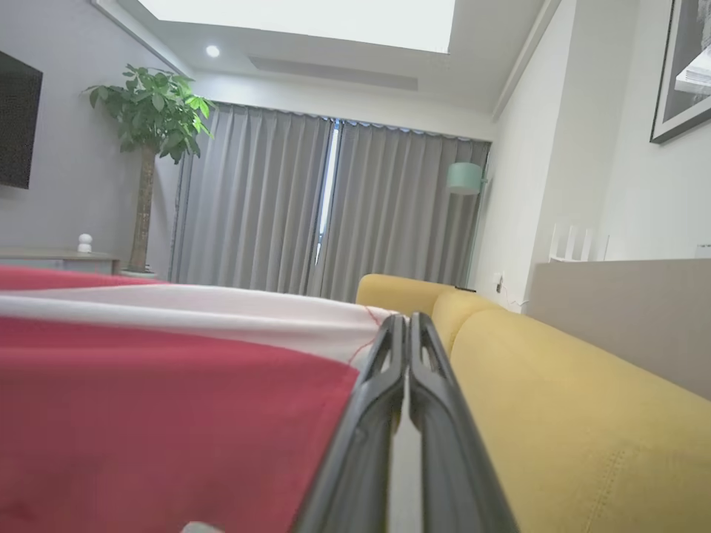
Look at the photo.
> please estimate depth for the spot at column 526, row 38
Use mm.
2346 mm.
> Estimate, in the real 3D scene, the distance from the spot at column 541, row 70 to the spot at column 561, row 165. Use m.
0.810 m.
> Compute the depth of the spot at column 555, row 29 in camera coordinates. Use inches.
72.4 in.
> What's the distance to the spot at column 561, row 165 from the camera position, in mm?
1527 mm.
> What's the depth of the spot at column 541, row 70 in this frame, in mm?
1989 mm.
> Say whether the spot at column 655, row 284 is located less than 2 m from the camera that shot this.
Yep.
